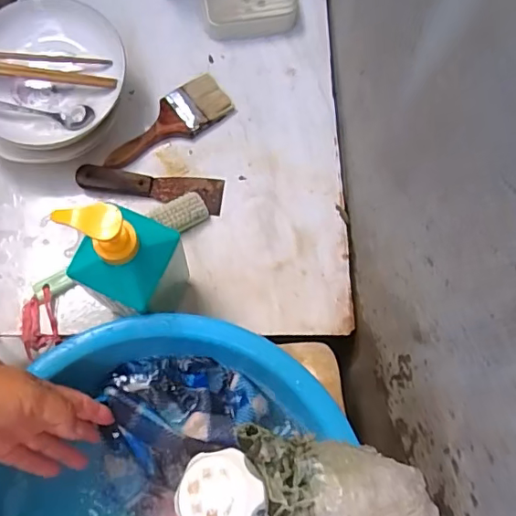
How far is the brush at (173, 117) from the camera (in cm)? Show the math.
Edge pixels: (102, 165), (223, 90)
Actual size across the line of sight ≈ 18.8 cm
Size in pixels = √((223 − 102)² + (165 − 90)²) = 142 px
Focal length ≈ 520 px
Depth = focal length × actual size / size in pixels = 520 × 18.8 / 142 = 68.8 cm
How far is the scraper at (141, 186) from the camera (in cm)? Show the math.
Edge pixels: (75, 180), (222, 197)
Actual size across the line of sight ≈ 18.9 cm
Size in pixels = √((222 − 75)² + (197 − 180)²) = 148 px
Depth = focal length × actual size / size in pixels = 520 × 18.9 / 148 = 66.4 cm
